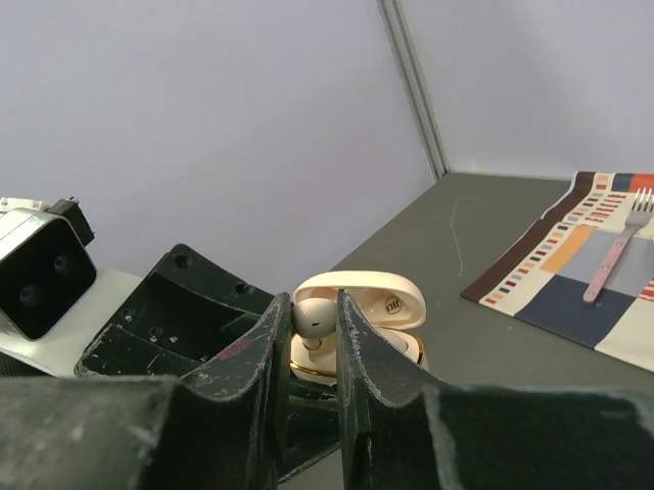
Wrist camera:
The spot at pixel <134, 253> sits 60.7 cm from the camera.
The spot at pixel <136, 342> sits 16.1 cm from the camera.
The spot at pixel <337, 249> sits 81.0 cm from the camera.
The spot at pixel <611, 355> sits 39.3 cm from the camera.
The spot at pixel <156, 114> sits 58.5 cm from the camera.
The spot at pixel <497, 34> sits 64.5 cm from the camera.
